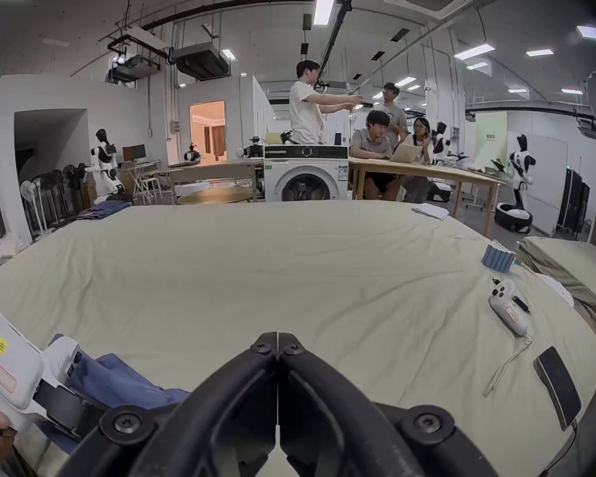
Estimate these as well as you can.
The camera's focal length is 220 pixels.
more remote of the spot at (x=310, y=331) and the spot at (x=306, y=51): the spot at (x=306, y=51)
the spot at (x=279, y=327) distance from viewpoint: 303 millimetres
larger camera distance the spot at (x=253, y=161) or the spot at (x=389, y=231): the spot at (x=253, y=161)
Distance (the spot at (x=430, y=304), the spot at (x=310, y=331)): 229 millimetres
camera range to the spot at (x=289, y=160): 1388 millimetres
camera depth of the spot at (x=430, y=304): 341 millimetres
direct distance the spot at (x=306, y=51)–the spot at (x=279, y=327): 9453 millimetres
the spot at (x=389, y=231) to the spot at (x=289, y=160) dist: 949 millimetres
